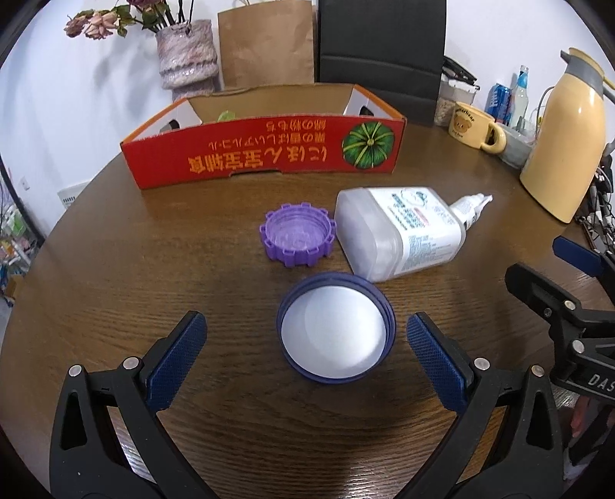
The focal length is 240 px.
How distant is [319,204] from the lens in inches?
8.44

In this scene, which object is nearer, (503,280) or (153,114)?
(503,280)

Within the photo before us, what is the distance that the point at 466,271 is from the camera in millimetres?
161

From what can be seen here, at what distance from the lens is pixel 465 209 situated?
6.84 inches

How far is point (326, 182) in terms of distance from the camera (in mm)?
241

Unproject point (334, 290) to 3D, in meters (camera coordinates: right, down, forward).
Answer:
(0.018, 0.030, 0.147)

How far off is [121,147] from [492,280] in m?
0.40

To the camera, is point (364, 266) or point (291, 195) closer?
point (364, 266)

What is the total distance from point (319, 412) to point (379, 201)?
0.13 m

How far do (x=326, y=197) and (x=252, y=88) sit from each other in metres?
0.29

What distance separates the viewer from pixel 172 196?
22.9cm

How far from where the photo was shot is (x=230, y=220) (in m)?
0.20

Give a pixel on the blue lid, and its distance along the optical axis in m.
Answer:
[335,327], 0.130 m

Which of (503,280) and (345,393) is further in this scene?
(503,280)

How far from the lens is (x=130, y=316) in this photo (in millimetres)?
134

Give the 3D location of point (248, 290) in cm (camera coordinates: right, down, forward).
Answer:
(-3.8, 3.1, 15.3)

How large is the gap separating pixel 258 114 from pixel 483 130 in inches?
17.37

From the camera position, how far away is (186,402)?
3.90 inches
